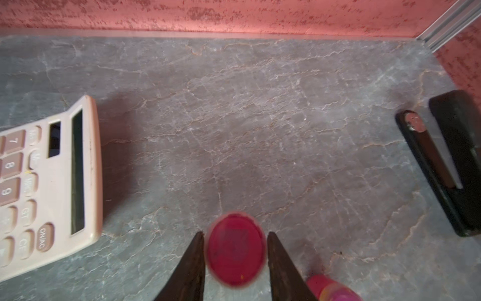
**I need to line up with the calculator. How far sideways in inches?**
6.3 in to the left

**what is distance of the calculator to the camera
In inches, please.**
5.6 in

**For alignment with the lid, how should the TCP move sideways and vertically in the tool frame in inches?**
0.0 in to the left, 0.6 in up

